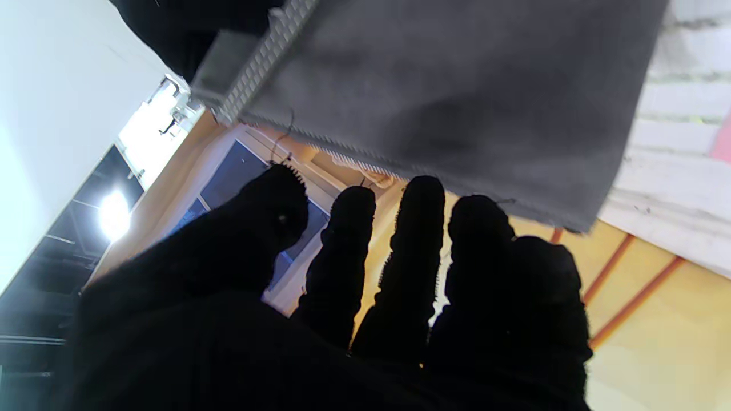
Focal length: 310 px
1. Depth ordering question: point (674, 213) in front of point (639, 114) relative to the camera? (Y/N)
N
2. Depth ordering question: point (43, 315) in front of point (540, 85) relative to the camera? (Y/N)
N
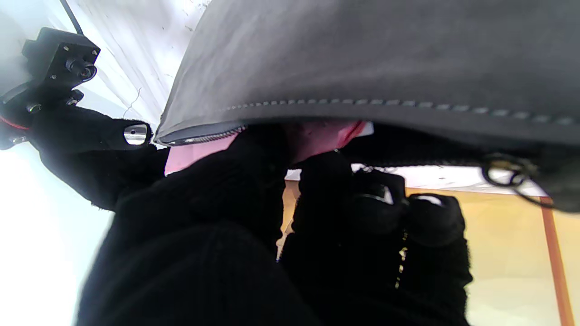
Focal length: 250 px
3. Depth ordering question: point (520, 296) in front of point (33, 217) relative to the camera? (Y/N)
Y
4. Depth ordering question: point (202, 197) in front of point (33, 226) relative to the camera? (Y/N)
Y
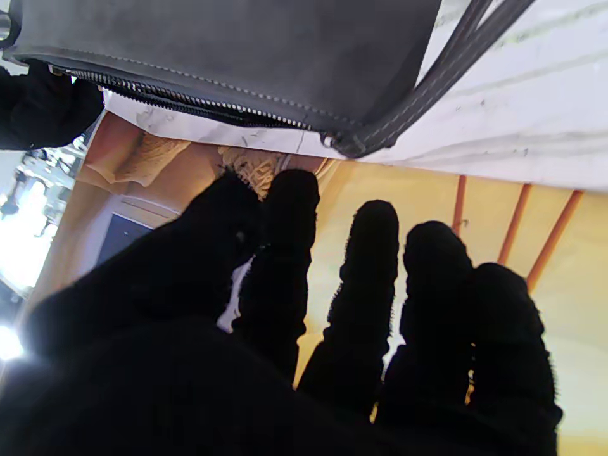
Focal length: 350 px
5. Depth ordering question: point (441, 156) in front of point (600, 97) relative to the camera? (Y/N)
N
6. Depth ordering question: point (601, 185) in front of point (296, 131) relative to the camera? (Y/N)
Y
